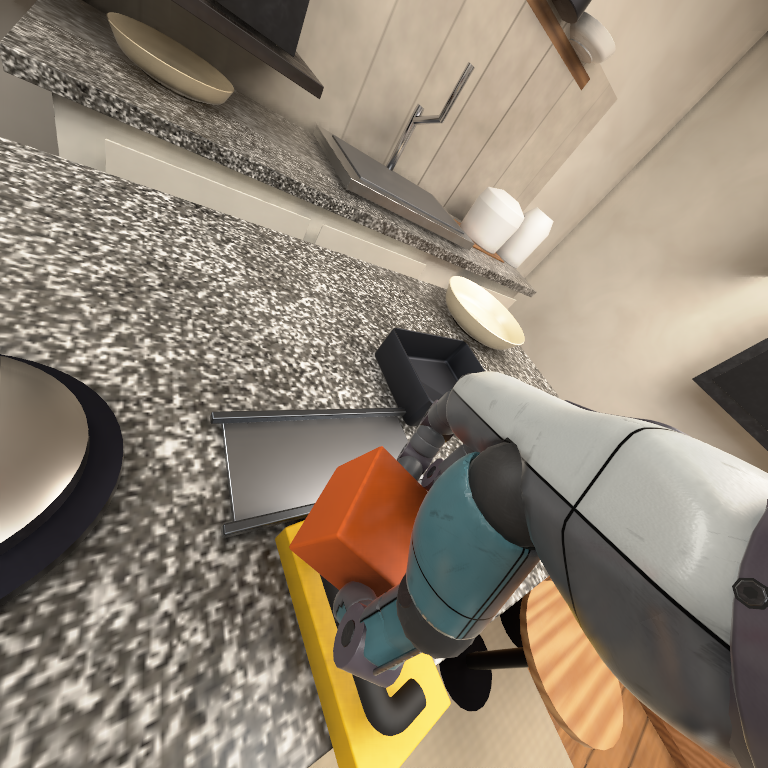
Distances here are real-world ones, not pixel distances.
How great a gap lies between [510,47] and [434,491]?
1845 millimetres

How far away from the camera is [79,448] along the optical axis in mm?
198

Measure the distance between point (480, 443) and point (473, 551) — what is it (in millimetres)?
37

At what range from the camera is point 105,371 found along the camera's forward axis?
271mm

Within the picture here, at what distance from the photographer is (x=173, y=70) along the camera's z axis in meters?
0.70

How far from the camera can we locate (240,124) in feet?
2.87

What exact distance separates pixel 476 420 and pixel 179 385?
295 millimetres

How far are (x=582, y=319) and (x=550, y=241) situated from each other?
0.67 m

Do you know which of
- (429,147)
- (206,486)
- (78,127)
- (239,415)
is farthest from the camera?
(429,147)

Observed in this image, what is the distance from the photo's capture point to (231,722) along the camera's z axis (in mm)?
188

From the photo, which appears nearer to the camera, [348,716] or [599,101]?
[348,716]

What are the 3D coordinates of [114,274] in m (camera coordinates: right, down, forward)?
(-0.292, -0.119, 0.336)

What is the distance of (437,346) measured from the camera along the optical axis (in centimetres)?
55.0

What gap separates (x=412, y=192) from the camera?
51.16 inches

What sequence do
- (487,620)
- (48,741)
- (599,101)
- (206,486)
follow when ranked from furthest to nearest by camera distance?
1. (599,101)
2. (206,486)
3. (48,741)
4. (487,620)

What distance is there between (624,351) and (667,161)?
4.042 ft

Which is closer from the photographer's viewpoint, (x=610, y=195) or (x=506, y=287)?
(x=506, y=287)

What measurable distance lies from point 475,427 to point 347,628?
103 millimetres

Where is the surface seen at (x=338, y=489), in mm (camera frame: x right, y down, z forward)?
(-27, 61, 181)

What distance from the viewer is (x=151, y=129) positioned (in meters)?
0.66

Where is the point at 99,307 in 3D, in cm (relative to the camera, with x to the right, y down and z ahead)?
(-27.9, -7.5, 30.4)

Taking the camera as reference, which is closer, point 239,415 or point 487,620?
point 487,620

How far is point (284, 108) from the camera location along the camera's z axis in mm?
1138
